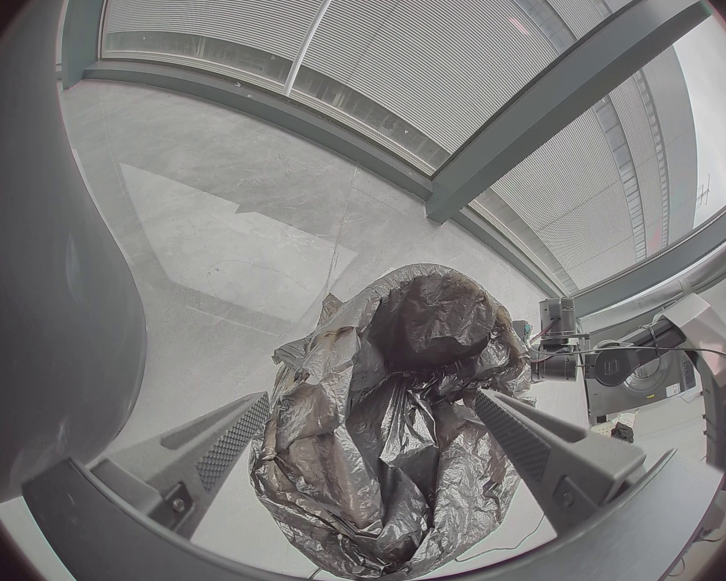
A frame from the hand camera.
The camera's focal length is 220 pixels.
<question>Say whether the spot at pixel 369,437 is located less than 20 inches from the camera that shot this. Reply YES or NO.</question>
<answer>YES</answer>
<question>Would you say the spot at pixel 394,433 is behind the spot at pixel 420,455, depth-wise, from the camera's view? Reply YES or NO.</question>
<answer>YES</answer>
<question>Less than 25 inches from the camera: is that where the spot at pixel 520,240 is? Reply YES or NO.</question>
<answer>NO</answer>
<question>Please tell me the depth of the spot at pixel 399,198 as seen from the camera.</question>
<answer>Roughly 25.4 inches</answer>
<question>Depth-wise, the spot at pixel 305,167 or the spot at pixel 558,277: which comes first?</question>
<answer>The spot at pixel 305,167</answer>
